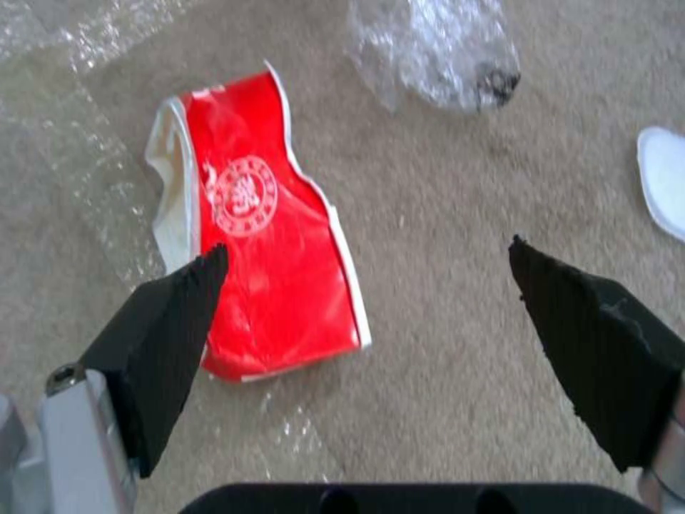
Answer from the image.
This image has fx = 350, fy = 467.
From this vantage point, how far off is the spot at (x=346, y=135) (inches)? No need to be exact. Answer: Around 11 inches
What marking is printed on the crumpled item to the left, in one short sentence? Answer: It has a round white emblem printed on it.
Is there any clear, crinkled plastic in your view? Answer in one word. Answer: Yes
how far is the spot at (x=52, y=173) from the crushed red-and-white paper cup at (x=265, y=235) in real life
Measure in inches. No need to be exact. Answer: Around 6 inches
Tell me if the crushed red-and-white paper cup at (x=265, y=235) is beyond 10 inches from the camera. Answer: No
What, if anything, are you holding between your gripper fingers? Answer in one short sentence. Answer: My gripper is open and isn't holding anything.
